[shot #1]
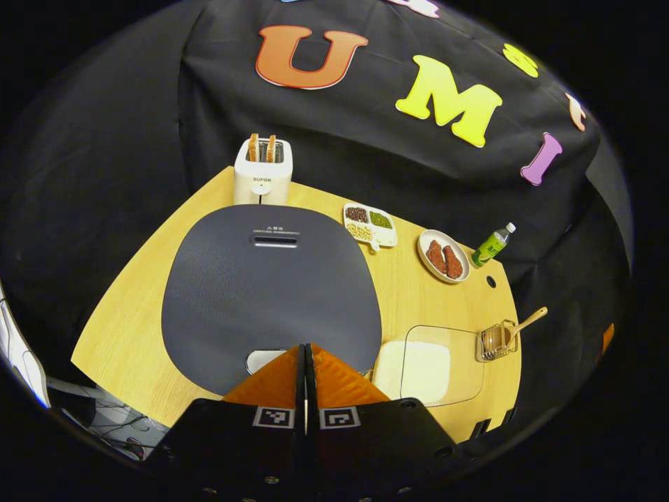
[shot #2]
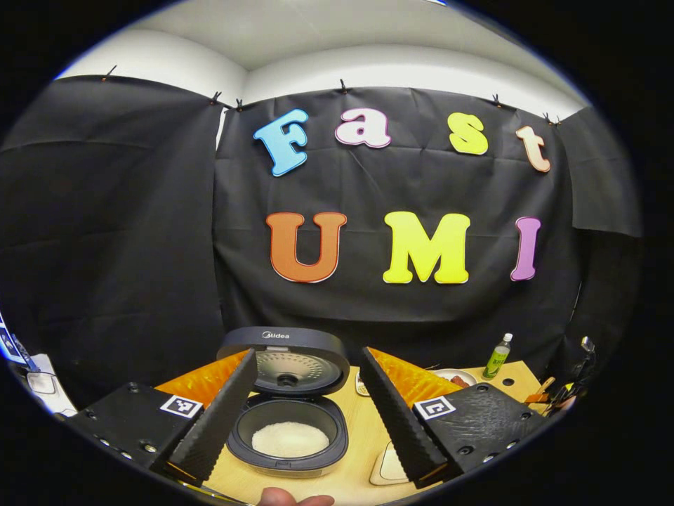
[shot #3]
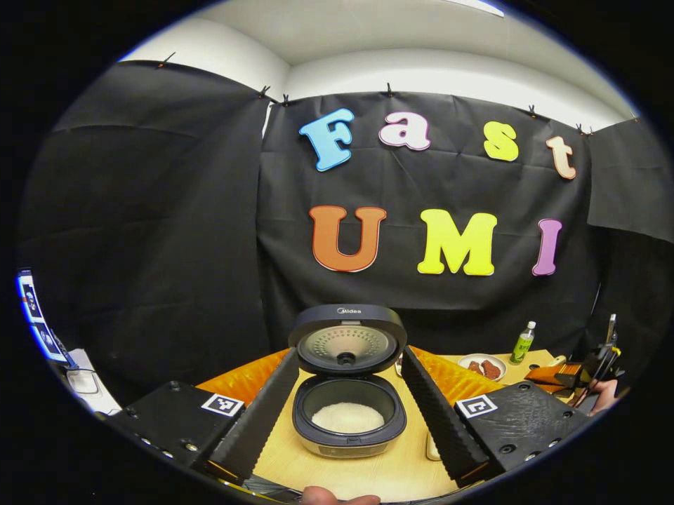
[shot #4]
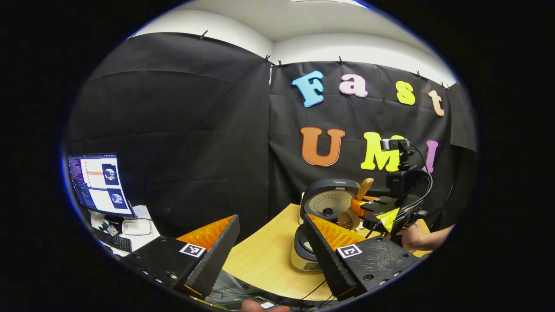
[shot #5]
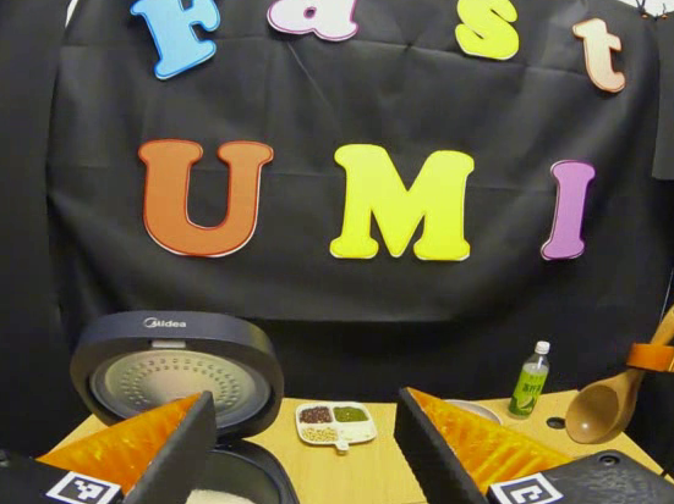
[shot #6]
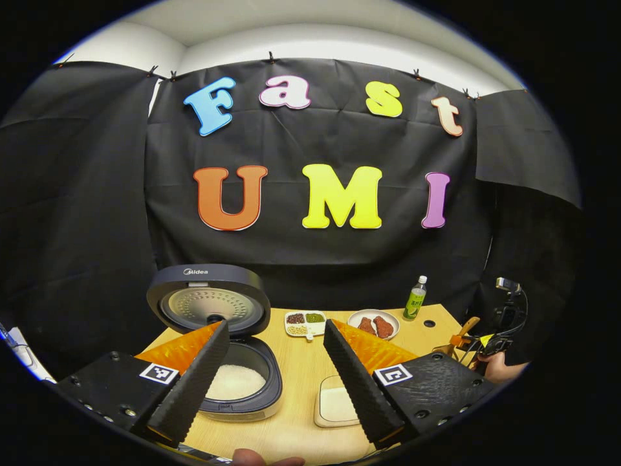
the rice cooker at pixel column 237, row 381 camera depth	0.325 m
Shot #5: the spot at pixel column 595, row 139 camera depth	0.783 m
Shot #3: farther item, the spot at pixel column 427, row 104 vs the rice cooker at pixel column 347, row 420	The spot at pixel column 427, row 104
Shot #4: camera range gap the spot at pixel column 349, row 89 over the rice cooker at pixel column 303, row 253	0.457 m
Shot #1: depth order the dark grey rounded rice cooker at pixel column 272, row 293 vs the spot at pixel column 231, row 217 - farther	The spot at pixel column 231, row 217
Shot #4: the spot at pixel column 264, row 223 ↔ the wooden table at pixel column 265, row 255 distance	0.684 m
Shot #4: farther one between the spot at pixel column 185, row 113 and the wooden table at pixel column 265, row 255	The spot at pixel column 185, row 113
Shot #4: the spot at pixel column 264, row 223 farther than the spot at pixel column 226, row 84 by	0.383 m
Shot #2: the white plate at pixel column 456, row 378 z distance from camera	0.536 m
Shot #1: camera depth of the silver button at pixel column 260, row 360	0.135 m
